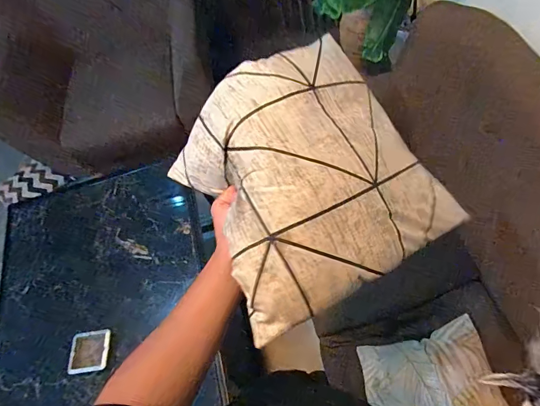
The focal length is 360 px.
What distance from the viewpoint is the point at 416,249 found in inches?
18.55

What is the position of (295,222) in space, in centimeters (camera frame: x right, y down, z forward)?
(3.0, 2.3, 40.4)

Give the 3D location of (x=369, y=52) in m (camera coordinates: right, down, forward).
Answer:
(0.337, -0.503, 1.212)

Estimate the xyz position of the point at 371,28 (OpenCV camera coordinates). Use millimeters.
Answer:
(333, -566, 1183)

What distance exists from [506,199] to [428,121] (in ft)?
1.044

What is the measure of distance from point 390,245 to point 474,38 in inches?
31.10

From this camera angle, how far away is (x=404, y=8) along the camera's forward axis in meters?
1.180

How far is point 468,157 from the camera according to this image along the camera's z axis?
0.964m

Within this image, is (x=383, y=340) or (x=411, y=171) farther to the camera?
(x=383, y=340)

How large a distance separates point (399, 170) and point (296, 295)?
222mm

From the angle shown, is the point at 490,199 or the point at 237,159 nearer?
the point at 237,159

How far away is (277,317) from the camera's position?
407 mm

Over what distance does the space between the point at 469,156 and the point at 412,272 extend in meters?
0.379

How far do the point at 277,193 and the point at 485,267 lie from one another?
2.647ft

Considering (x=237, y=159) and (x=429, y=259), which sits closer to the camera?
(x=237, y=159)

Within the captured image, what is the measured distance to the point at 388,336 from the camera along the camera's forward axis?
103.8 centimetres

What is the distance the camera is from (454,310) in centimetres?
96.3

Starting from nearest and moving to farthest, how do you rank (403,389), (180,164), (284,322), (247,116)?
1. (284,322)
2. (247,116)
3. (180,164)
4. (403,389)

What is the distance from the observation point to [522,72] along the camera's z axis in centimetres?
83.2

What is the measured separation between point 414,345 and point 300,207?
76.8cm

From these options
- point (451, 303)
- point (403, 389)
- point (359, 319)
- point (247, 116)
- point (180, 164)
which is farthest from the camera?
point (359, 319)

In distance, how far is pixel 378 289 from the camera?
3.551 feet

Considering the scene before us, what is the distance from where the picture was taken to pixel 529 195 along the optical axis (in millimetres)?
824
